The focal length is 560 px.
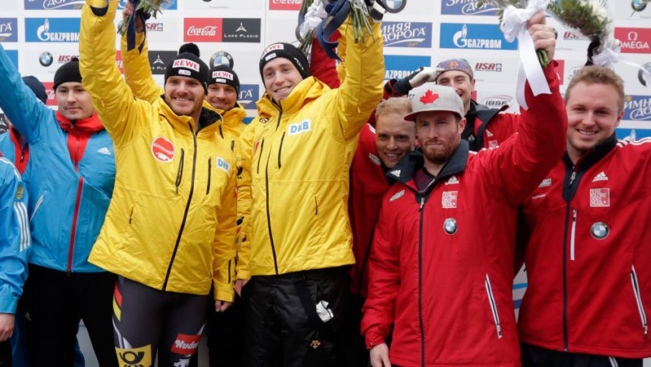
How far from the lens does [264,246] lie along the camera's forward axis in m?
2.58

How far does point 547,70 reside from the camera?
1.87m

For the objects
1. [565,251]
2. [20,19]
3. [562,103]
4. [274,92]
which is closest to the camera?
[562,103]

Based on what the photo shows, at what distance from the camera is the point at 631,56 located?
3826mm

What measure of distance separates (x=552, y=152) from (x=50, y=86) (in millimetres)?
3206

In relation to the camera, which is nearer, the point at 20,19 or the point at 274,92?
the point at 274,92

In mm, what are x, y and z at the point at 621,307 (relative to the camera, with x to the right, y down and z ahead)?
(1102, 465, 2281)

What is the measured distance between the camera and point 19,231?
2450 millimetres

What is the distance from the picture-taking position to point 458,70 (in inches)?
124

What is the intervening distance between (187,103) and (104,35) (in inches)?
19.4

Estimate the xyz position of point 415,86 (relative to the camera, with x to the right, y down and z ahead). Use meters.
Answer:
(0.47, -0.52, 3.06)

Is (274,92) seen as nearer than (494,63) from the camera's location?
Yes

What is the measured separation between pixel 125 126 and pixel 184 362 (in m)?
1.18

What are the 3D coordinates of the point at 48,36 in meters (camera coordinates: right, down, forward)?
(-1.90, -1.02, 3.60)

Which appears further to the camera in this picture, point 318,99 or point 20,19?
point 20,19

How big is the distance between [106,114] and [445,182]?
1.52 meters

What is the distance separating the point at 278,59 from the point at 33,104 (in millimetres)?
1306

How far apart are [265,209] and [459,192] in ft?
2.85

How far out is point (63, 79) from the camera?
2.80 m

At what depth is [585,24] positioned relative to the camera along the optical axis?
2.30 meters

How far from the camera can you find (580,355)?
2.27 metres

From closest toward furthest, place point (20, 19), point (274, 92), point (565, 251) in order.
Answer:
point (565, 251) < point (274, 92) < point (20, 19)

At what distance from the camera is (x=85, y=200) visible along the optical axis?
2.77m
